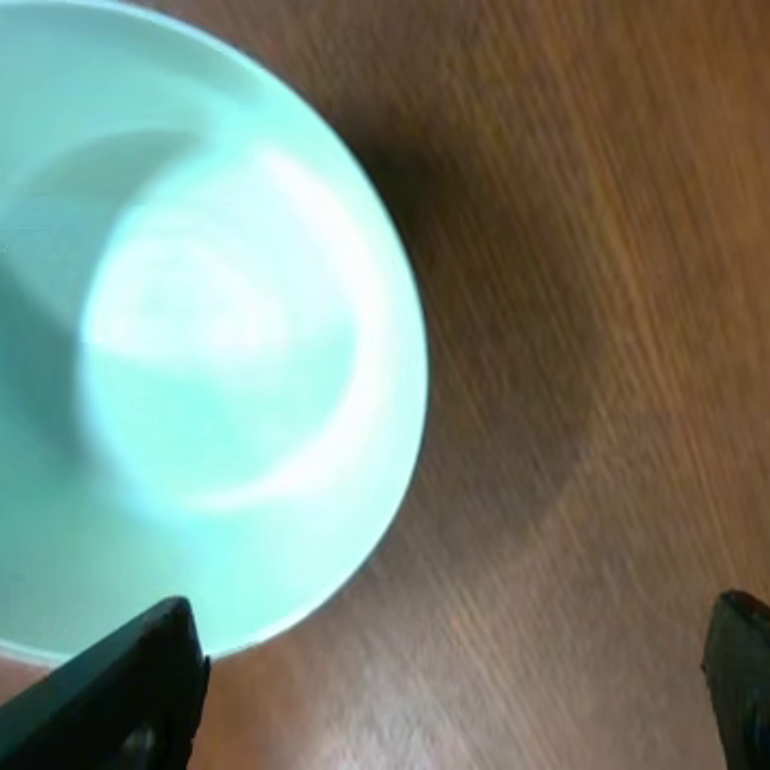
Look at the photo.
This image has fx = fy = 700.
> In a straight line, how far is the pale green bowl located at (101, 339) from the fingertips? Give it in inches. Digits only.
4.6
